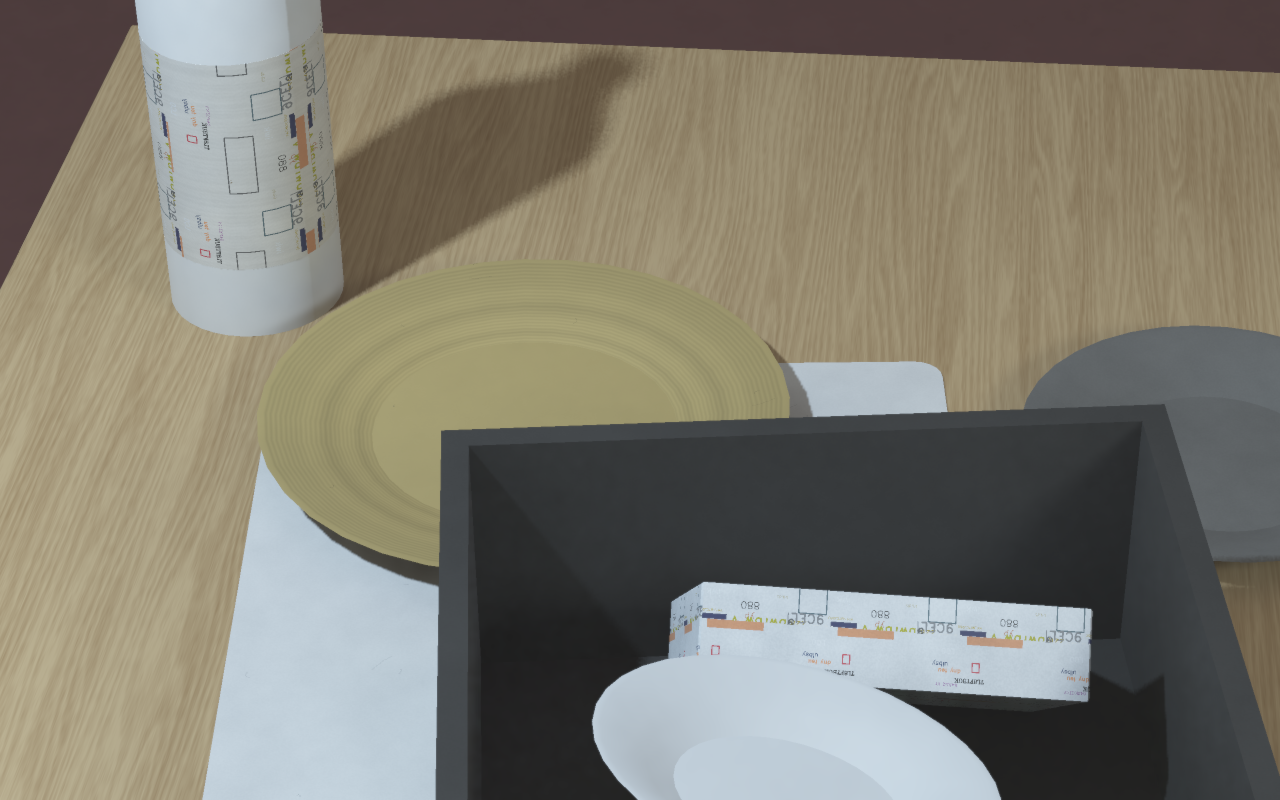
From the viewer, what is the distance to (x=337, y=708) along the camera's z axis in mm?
1308

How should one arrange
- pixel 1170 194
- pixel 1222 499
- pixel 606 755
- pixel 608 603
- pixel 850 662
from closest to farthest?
pixel 606 755
pixel 850 662
pixel 608 603
pixel 1222 499
pixel 1170 194

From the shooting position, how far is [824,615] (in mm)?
1198

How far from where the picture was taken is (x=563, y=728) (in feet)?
4.24

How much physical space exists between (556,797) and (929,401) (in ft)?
1.07

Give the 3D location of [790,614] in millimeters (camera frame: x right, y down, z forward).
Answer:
(59, 84, 1197)

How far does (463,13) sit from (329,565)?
2.31 m

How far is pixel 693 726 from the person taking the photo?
1.16 meters

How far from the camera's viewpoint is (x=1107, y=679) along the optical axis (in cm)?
131.2

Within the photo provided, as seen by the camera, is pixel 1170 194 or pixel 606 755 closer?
pixel 606 755

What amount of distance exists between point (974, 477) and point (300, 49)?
405 millimetres

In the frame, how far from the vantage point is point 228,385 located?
1.50m

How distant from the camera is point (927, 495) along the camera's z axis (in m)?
1.28

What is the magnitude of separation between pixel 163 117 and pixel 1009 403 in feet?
1.41

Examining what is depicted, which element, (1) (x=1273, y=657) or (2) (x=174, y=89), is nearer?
(1) (x=1273, y=657)

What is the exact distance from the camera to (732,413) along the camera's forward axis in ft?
4.78

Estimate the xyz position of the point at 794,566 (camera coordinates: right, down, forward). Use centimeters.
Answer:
(6.5, 7.1, 130.3)
